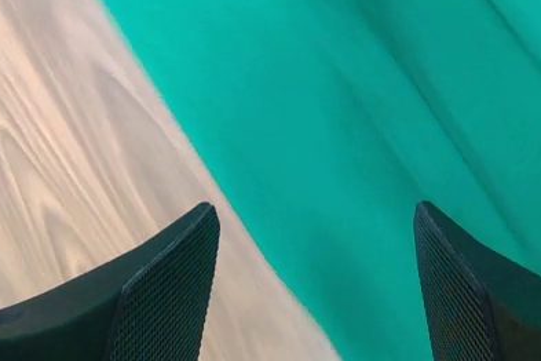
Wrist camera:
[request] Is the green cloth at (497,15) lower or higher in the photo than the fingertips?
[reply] The green cloth at (497,15) is higher in the photo.
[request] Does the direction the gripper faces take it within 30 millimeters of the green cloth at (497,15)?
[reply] no
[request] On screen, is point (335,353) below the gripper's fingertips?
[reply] Yes.
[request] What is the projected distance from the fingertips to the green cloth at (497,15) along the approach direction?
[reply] 0.084 meters or so.
